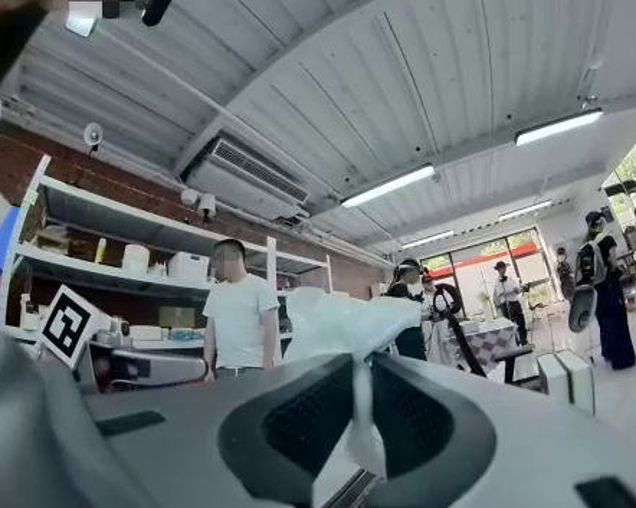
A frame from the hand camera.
point x=363, y=66 depth	140 centimetres
point x=295, y=51 depth estimate	114 centimetres
point x=294, y=264 distance from lens	277 centimetres
point x=301, y=102/point x=507, y=256 farther from lens	point x=507, y=256
estimated depth of point x=504, y=206	323 centimetres
